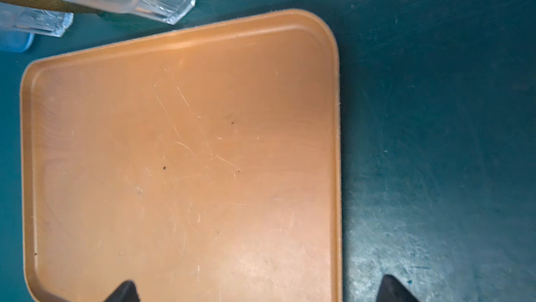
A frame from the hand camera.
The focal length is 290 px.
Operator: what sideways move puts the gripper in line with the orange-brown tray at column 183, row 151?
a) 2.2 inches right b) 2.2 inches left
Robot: b
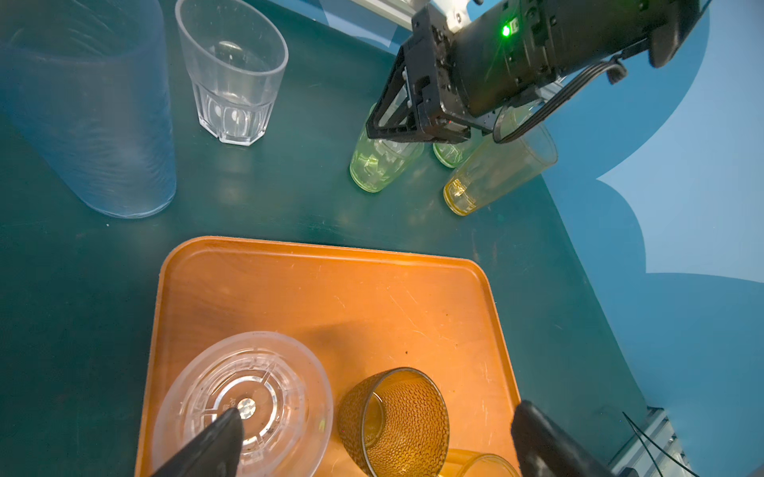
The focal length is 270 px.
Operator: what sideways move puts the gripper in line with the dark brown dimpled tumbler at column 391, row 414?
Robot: 0.6 inches right
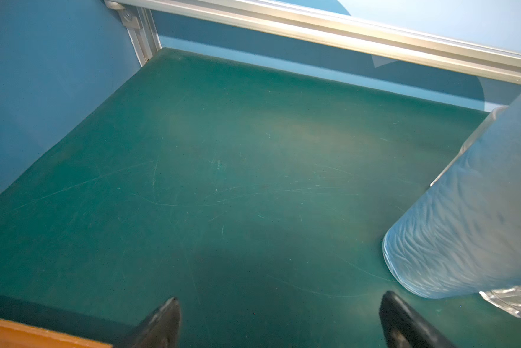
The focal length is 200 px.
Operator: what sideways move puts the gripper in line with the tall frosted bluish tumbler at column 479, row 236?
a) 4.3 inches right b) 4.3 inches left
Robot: a
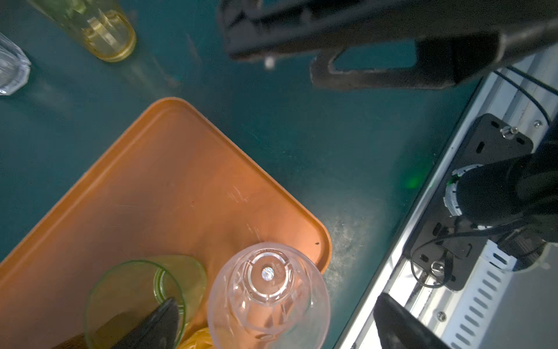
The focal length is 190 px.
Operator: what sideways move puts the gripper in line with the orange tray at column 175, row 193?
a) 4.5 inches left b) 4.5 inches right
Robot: a
